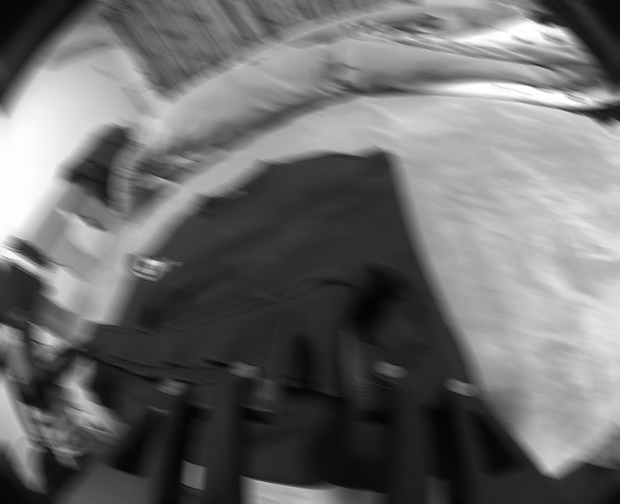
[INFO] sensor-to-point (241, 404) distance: 6.4 centimeters.
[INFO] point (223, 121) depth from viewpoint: 52.9 centimeters.
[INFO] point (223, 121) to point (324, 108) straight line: 27.4 centimeters.
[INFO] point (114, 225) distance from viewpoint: 77.2 centimeters.
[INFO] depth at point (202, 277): 26.0 centimeters.
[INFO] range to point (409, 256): 18.9 centimeters.
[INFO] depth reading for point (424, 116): 33.7 centimeters.
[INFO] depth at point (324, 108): 50.5 centimeters.
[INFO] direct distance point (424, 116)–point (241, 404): 47.0 centimeters.
